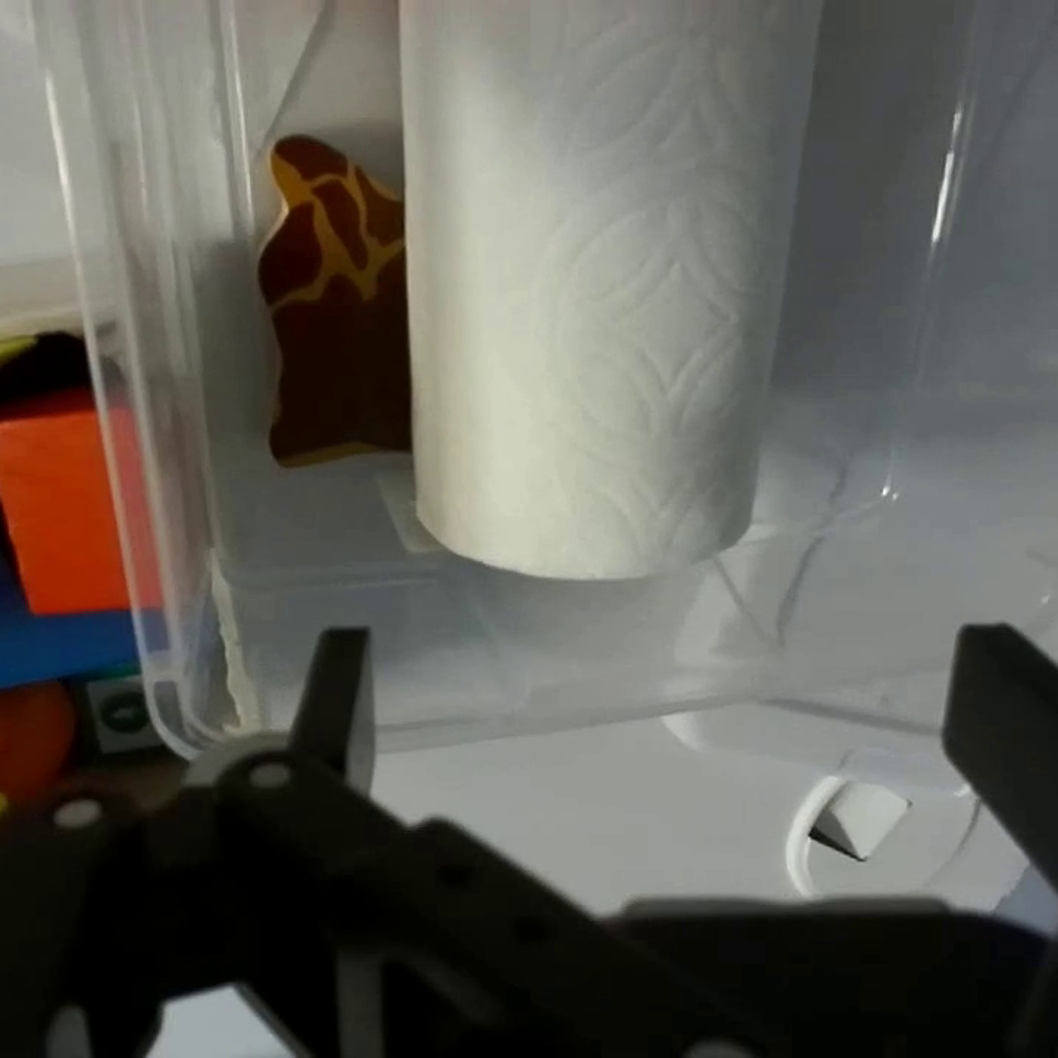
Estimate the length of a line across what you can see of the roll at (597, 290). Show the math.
True size ≈ 7.6 cm
Edges: (409, 290), (782, 290)
Apparent size = 782 − 409 = 373 px
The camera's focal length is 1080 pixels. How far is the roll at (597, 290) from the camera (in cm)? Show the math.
Depth = focal length × true size / apparent size = 1080 × 7.6 / 373 = 22.0 cm
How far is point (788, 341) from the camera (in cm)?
31.8
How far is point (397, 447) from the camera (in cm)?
28.9
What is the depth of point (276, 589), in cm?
25.7
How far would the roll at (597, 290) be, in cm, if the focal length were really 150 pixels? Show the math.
Depth = focal length × true size / apparent size = 150 × 7.6 / 373 = 3.1 cm
